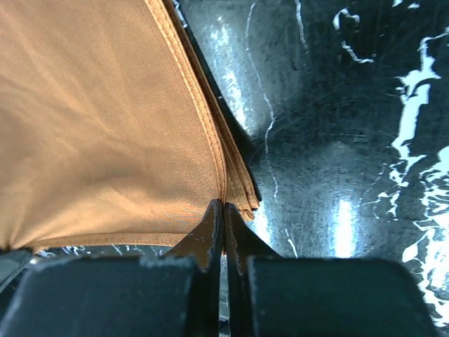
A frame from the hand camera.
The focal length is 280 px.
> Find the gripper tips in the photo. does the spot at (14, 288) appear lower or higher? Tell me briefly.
In the photo, the spot at (14, 288) appears lower than the gripper tips.
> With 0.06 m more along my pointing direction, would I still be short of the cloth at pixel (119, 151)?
No.
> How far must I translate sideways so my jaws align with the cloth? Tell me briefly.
0.07 m left or so.
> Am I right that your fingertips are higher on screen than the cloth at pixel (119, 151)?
No.
